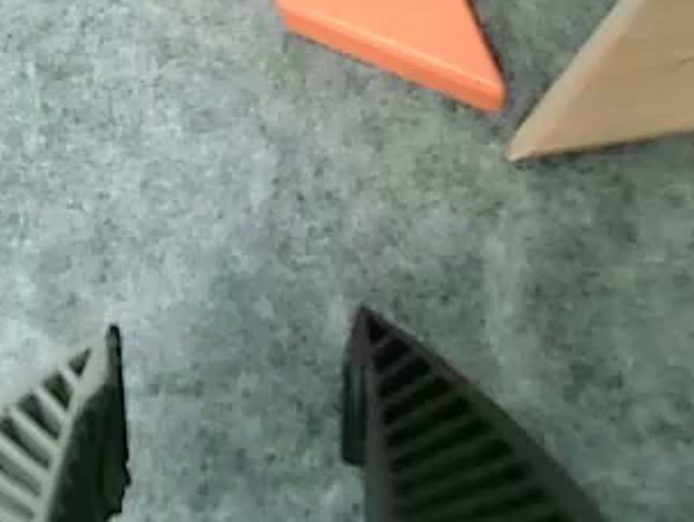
**Question:** From the spot at pixel column 531, row 189, how far is the spot at pixel column 122, row 325?
Options: 27 mm | 59 mm
**Answer:** 59 mm

**Question:** Give the depth of the spot at pixel column 690, row 438 relative to the camera.
Options: 248 mm | 81 mm | 141 mm | 46 mm
**Answer:** 141 mm

**Question:** How much distance separates the camera from the spot at pixel column 228, row 516?
Options: 140 mm | 202 mm
**Answer:** 140 mm

**Question:** How far does the camera sit from the spot at pixel column 122, row 325?
Options: 285 mm | 142 mm | 71 mm
**Answer:** 142 mm

**Question:** Estimate the true distance between the spot at pixel column 203, row 116 and the spot at pixel column 690, row 438.
Options: 76 mm | 37 mm
**Answer:** 76 mm

**Question:** distance from camera to the spot at pixel column 531, row 189?
Options: 145 mm | 67 mm
**Answer:** 145 mm

**Question:** Give the depth of the spot at pixel column 688, row 415 relative to the camera.
Options: 142 mm | 68 mm
**Answer:** 142 mm

